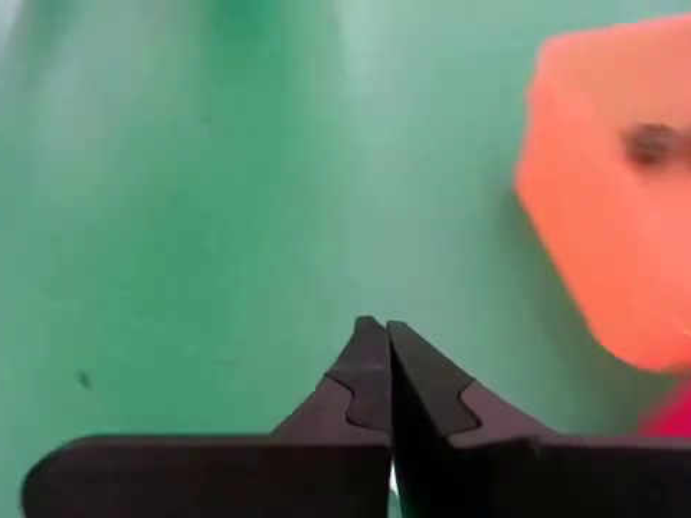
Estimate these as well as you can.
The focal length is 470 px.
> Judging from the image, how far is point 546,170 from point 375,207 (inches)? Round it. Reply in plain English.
Roughly 3 in.
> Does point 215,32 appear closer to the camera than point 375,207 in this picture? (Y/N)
N.
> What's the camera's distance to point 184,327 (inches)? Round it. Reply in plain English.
Its depth is about 7 in.
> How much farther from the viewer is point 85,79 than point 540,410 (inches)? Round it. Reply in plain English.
I'd say 4 in.
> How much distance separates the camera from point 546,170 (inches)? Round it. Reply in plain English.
Approximately 7 in.
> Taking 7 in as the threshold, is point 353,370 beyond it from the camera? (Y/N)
N.
